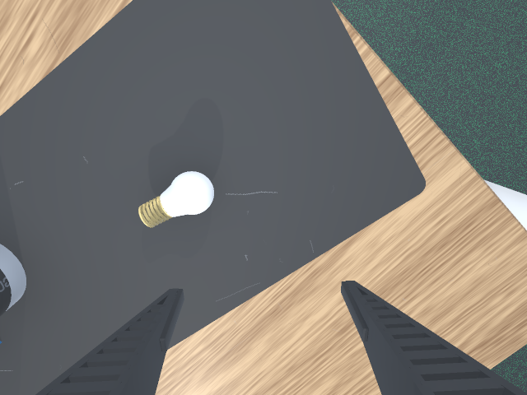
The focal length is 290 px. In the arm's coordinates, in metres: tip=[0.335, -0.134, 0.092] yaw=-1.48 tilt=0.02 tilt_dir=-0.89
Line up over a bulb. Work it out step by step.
Bulb: pixel (179, 199)
Where the gripper would land: (257, 215)
Gap right in the picture ≈ -0.048 m
Gap up in the picture ≈ 0.023 m
Picture right, in the arm's axes = (cos(yaw), sin(yaw)) = (cos(-1.48), sin(-1.48)) = (0.091, -0.996)
Picture up, in the arm's axes = (-sin(yaw), cos(yaw)) = (0.996, 0.091)
Move = gap right × picture right + gap up × picture up = -0.048 × (0.091, -0.996) + 0.023 × (0.996, 0.091) = (0.019, 0.050) m
New position = tip + move = (0.335, -0.134) + (0.019, 0.050) = (0.354, -0.084) m
Distance to move = √(0.019² + 0.050²) = 0.053 m
Lined up already (within 0.02 m)? 0.053 ≥ 0.02, so no
